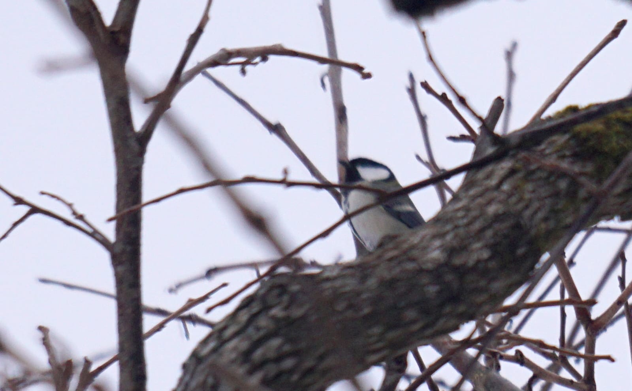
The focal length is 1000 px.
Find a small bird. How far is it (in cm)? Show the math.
Pixel: (380, 214)
Opposite edges: (352, 159), (393, 235)
Size in the image = √((393 - 352)² + (235 - 159)²) = 86 px
Physical size ≈ 6.2 cm
Distance from the camera = focal length · physical size / size in the image = 1000 · 6.2 / 86 = 72.1 cm
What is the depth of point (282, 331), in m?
0.443
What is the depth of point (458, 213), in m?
0.479
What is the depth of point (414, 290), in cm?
45.5
